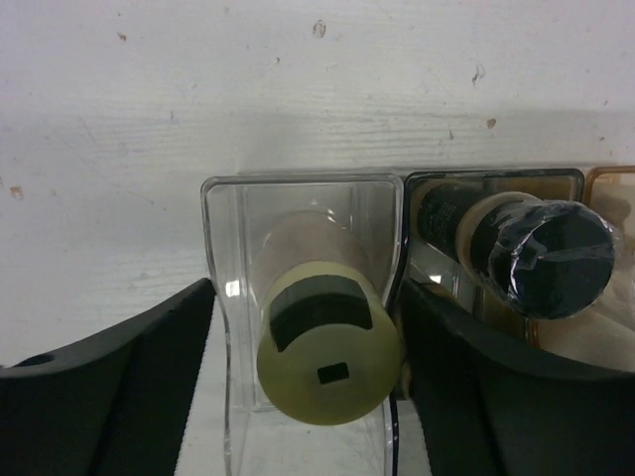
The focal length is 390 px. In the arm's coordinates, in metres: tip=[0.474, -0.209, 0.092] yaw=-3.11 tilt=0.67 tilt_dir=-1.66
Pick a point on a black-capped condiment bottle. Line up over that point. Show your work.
Black-capped condiment bottle: pixel (543, 255)
Where the gripper would land: (302, 305)
Gap right in the picture ≈ 0.074 m
Gap up in the picture ≈ 0.025 m
Picture right, in the arm's axes = (cos(yaw), sin(yaw)) = (cos(-3.11), sin(-3.11)) = (-1.000, -0.032)
Picture up, in the arm's axes = (-sin(yaw), cos(yaw)) = (0.032, -1.000)
Move = gap right × picture right + gap up × picture up = 0.074 × (-1.000, -0.032) + 0.025 × (0.032, -1.000) = (-0.073, -0.027) m
New position = tip + move = (0.474, -0.209) + (-0.073, -0.027) = (0.401, -0.236) m
Distance to move = √((-0.073)² + (-0.027)²) = 0.078 m
Lined up to begin with (within 0.02 m)? 0.078 ≥ 0.02, so no
